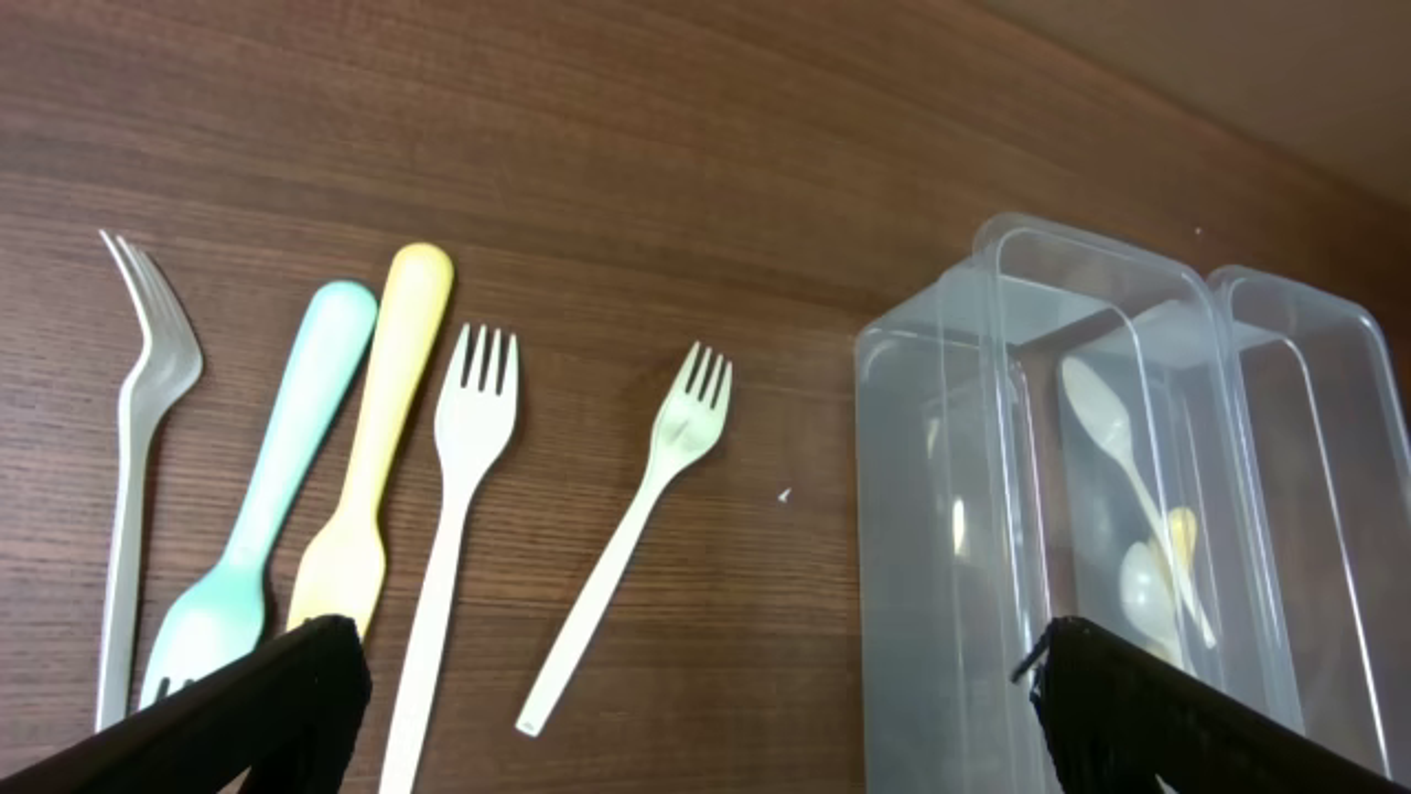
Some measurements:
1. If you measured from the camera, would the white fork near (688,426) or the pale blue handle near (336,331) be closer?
I'd say the pale blue handle.
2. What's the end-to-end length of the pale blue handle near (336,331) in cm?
About 10.0 cm, I think.
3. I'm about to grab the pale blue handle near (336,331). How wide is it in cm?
1.7 cm wide.
